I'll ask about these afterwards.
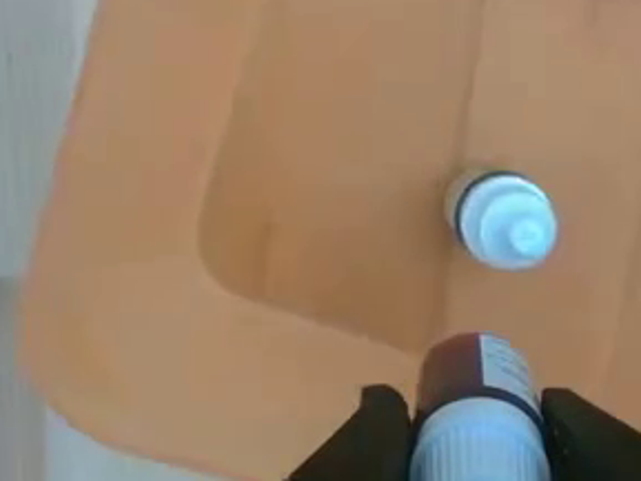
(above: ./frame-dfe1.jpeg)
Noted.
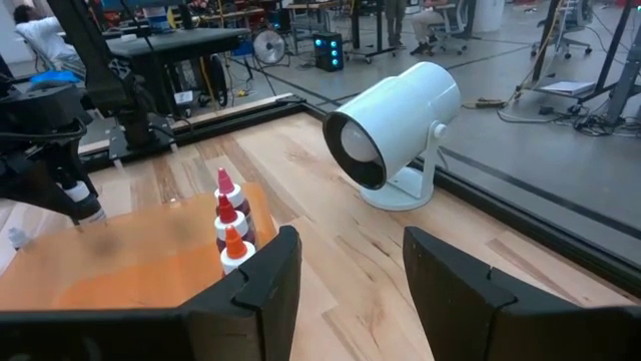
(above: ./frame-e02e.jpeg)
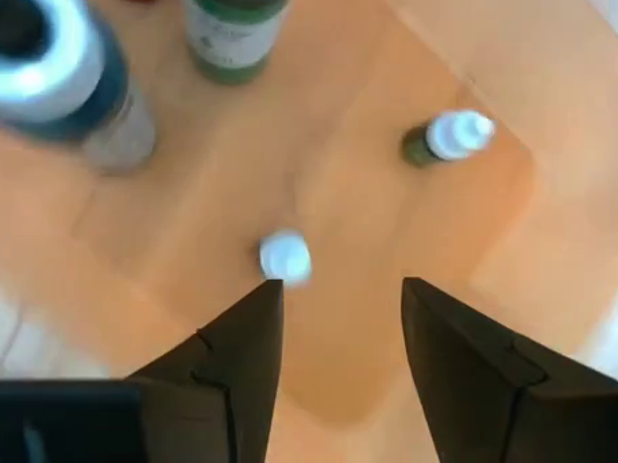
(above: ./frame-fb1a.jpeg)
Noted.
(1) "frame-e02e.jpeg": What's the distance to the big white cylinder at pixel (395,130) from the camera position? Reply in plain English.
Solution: About 36 centimeters from the camera.
